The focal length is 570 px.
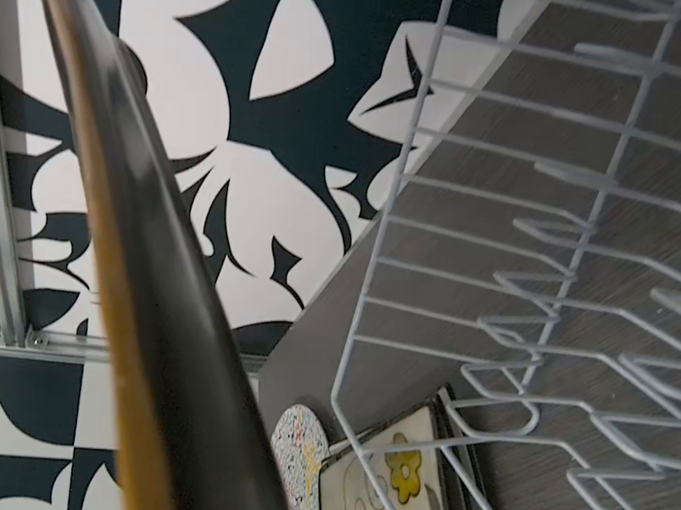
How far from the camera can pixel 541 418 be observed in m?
0.38

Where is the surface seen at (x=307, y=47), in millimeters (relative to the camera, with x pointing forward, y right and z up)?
(489, -33, 163)

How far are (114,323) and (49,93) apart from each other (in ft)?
1.69

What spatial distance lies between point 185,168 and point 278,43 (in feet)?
0.57

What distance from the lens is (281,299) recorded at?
0.83 m

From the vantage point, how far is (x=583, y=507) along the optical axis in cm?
34.0

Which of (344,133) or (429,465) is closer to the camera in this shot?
(429,465)

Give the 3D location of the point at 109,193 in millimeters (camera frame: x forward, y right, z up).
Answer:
(65, -28, 7)

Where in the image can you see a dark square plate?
(171,339)

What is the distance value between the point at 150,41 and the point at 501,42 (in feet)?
0.95

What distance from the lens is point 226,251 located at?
71.9 cm

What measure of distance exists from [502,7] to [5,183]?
0.49 metres

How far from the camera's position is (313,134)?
571 mm

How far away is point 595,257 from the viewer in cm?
36.1

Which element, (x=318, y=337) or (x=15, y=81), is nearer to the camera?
(x=15, y=81)

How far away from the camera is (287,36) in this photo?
47.9cm

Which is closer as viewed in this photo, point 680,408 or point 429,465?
point 680,408

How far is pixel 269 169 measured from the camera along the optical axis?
607 millimetres
